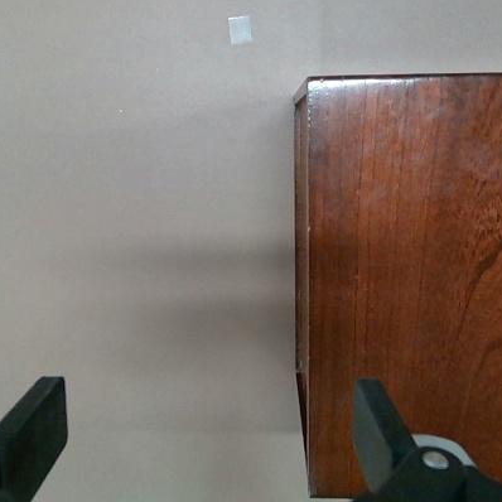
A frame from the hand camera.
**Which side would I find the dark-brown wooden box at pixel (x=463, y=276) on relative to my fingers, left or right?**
Easy: right.

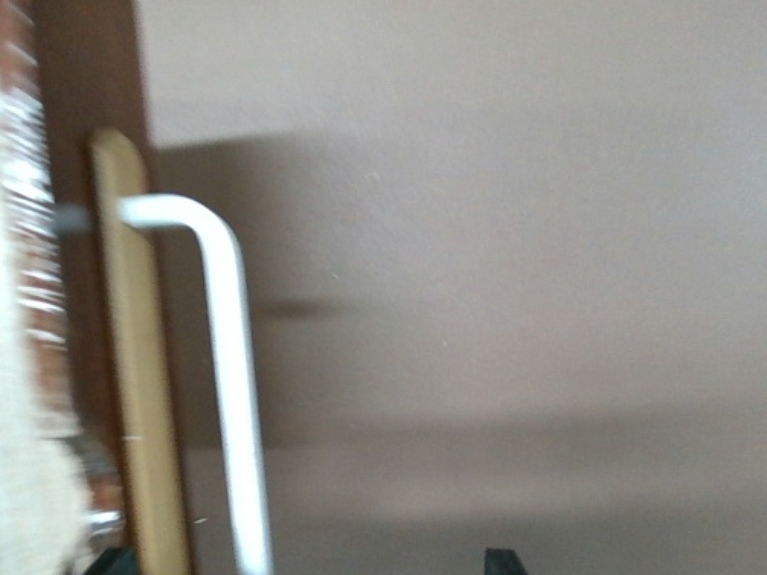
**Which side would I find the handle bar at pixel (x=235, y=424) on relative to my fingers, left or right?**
Easy: left.

